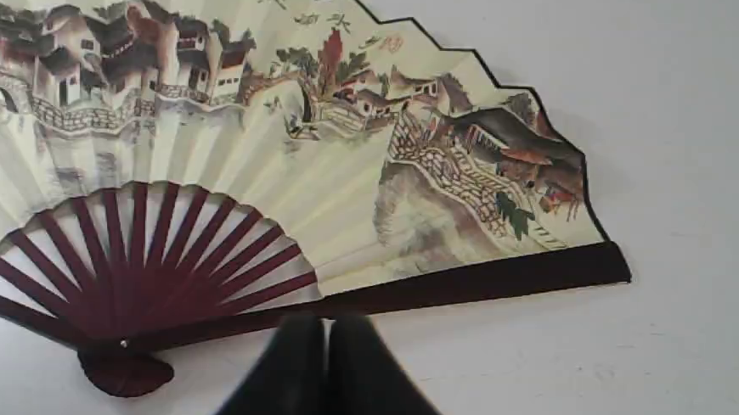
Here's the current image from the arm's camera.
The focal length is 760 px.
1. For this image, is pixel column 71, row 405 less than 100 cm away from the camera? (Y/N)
Y
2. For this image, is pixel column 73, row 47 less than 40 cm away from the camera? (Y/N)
N
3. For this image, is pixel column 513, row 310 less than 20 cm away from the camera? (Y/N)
N
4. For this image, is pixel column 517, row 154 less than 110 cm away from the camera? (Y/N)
Y
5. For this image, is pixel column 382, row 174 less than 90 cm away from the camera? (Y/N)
Y
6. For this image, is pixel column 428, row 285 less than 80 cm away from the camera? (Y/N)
Y
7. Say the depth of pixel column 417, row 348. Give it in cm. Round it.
46
